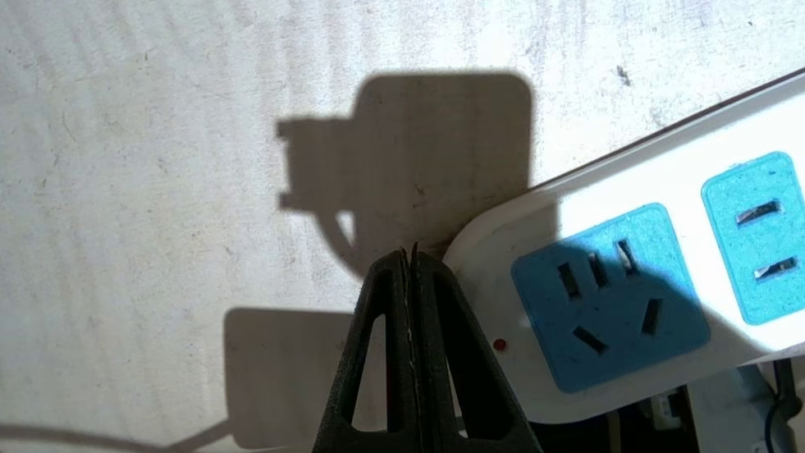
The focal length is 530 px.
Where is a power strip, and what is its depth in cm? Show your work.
Pixel: (697, 266)
Opposite edges: (658, 133), (756, 363)
Span in the image = sqrt((756 - 658)^2 + (363 - 133)^2) = 250 px
Real span: about 6.4 cm
Depth = focal length * real span / span in the image = 530 * 6.4 / 250 = 13.6 cm
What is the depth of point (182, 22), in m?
0.14
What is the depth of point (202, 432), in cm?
16.0
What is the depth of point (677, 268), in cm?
13.0
